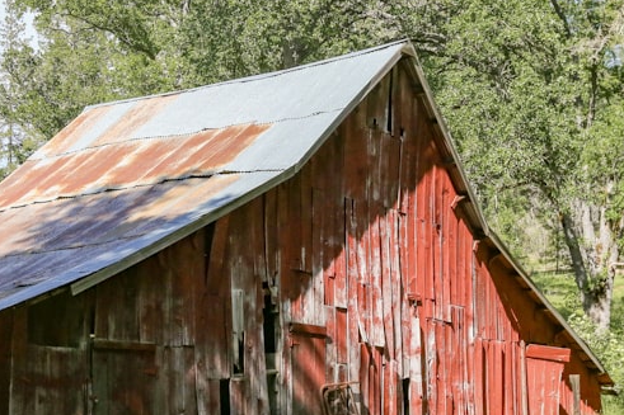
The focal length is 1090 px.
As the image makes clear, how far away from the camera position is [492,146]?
3040 cm

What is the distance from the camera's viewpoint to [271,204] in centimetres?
1676

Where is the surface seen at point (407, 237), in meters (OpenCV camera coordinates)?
(1.70, 0.55, 19.98)

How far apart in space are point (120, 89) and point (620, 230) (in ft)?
69.4

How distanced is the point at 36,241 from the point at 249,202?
3.27 meters

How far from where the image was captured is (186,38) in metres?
36.6

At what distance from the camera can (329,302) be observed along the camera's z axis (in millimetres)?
17798

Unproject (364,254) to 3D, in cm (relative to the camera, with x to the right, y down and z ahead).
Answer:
(87, 80, 1875)

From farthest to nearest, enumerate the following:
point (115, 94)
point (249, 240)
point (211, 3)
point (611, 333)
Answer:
point (115, 94), point (211, 3), point (611, 333), point (249, 240)

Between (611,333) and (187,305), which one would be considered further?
(611,333)

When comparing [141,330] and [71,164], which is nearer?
[141,330]

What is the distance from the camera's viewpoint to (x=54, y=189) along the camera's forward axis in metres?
19.5

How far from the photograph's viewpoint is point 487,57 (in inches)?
1243

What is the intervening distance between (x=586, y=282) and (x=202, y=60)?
46.1 ft

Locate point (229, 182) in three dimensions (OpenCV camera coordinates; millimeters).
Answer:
(-1220, -375, 16091)

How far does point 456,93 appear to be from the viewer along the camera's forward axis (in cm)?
3172

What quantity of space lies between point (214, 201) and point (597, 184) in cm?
1754

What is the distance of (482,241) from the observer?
22.0 metres

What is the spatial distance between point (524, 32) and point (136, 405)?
63.3ft

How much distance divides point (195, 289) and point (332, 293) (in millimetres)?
3220

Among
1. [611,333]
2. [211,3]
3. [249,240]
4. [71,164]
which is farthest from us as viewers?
[211,3]

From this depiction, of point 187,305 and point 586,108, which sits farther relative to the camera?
point 586,108

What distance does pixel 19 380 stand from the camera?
1314 centimetres
